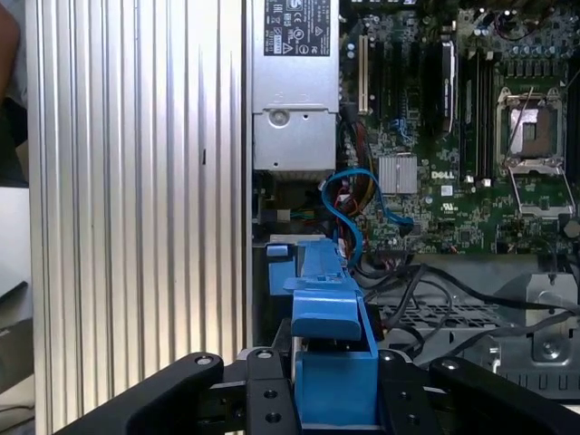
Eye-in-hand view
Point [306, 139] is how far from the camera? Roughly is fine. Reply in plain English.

Relative to the camera, point [306, 139] sits at a depth of 27 centimeters.

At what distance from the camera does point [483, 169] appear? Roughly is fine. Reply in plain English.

From the lens, point [483, 169] is about 40 centimeters away.

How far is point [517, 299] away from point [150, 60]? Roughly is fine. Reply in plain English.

A string stretched from point [517, 299] to point [150, 60] would measure 49 centimeters.

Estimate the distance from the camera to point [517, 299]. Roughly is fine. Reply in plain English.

From the look of it, point [517, 299] is 35 centimeters from the camera.

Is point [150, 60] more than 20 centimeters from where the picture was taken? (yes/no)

Yes.

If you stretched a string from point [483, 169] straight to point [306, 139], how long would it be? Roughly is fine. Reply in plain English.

distance from point [483, 169] to point [306, 139] is roughly 24 centimeters

